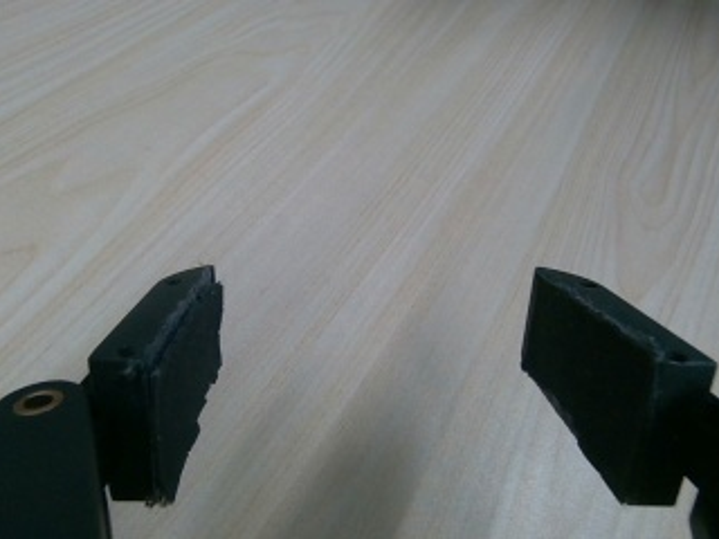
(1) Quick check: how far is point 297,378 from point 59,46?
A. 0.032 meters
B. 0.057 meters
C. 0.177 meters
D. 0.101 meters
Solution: C
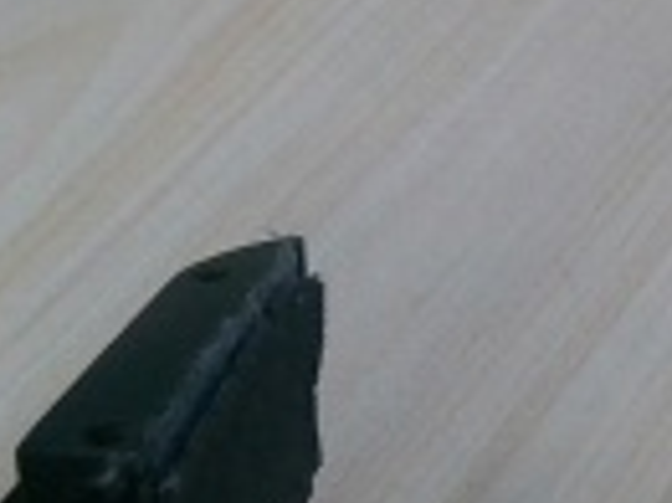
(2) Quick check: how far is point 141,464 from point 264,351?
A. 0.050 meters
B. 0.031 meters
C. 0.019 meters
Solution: C
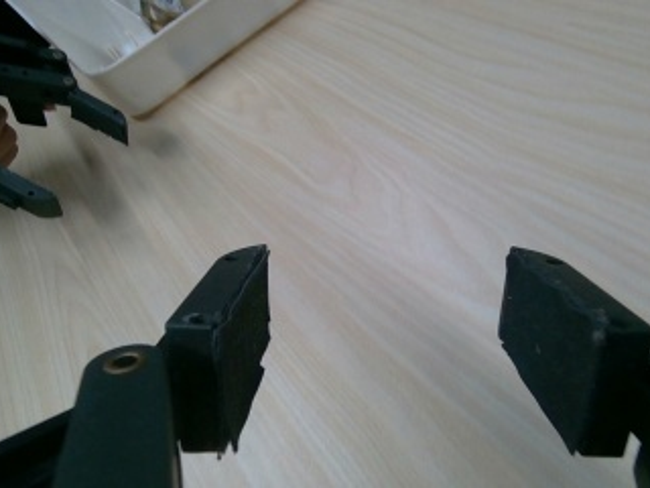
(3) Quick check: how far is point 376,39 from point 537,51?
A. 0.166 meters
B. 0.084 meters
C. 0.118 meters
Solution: C
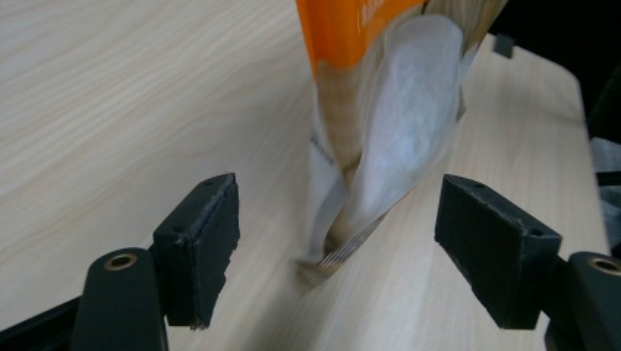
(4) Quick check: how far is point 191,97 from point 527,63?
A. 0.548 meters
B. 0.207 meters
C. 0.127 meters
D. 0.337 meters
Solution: D
